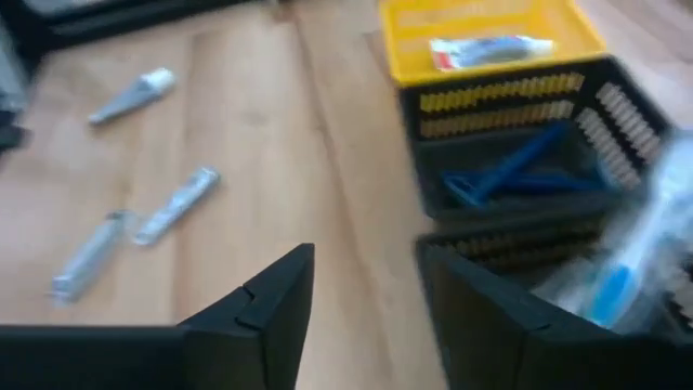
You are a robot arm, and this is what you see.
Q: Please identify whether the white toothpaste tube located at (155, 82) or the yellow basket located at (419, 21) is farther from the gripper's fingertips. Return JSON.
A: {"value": "white toothpaste tube"}
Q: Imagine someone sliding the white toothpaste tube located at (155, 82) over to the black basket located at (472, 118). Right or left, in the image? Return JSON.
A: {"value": "right"}
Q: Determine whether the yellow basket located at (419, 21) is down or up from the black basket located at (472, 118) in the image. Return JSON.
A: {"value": "up"}
